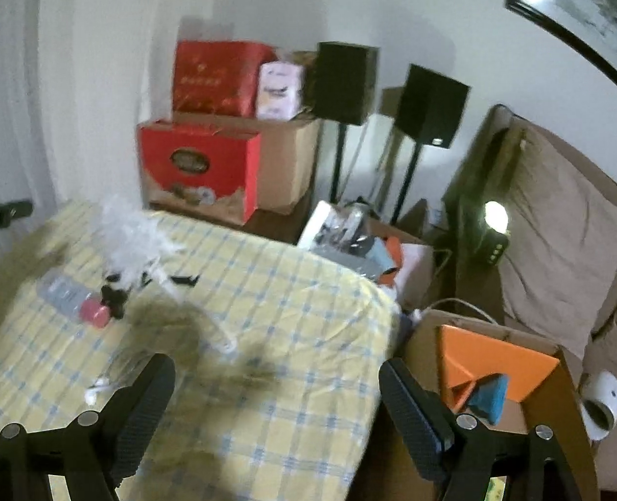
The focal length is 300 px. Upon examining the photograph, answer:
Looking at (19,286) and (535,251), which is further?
(535,251)

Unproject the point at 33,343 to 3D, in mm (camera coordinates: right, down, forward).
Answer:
(-318, 102, 229)

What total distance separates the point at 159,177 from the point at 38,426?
712 millimetres

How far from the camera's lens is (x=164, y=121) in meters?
0.719

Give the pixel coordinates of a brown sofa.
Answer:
(579, 255)

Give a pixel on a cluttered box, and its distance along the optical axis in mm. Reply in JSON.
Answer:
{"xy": [358, 240], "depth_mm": 723}

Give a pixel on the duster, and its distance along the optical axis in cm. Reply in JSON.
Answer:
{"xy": [133, 240], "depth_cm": 31.0}

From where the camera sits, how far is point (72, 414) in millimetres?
190

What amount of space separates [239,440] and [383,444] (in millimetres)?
159

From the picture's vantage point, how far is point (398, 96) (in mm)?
919

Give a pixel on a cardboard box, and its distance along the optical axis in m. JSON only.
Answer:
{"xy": [500, 382], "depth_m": 0.289}

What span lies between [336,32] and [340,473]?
1.149 m

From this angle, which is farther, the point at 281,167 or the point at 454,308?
the point at 281,167

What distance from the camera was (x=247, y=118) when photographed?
71.0 cm

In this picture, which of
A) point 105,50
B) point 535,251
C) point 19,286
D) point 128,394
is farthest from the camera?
point 535,251

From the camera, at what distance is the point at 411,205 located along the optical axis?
111.1 centimetres

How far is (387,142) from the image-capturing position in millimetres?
1019

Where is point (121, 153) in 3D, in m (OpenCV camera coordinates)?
(-0.426, -0.238, 0.582)

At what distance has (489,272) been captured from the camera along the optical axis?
21.64 inches

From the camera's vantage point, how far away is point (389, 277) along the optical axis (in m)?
0.713

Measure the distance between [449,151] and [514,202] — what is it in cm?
35.3
